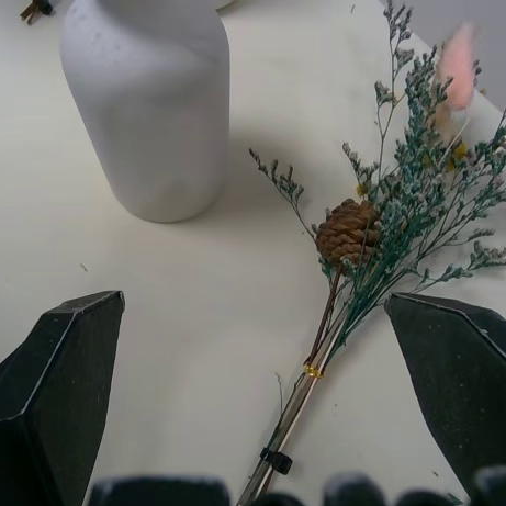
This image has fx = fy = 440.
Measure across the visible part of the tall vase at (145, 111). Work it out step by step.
True span ≈ 7.4 cm
Edge pixels: (79, 111), (228, 111)
Apparent span = 228 - 79 = 149 px
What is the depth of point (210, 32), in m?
0.187
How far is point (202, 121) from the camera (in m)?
0.211
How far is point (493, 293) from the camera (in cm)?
24.8
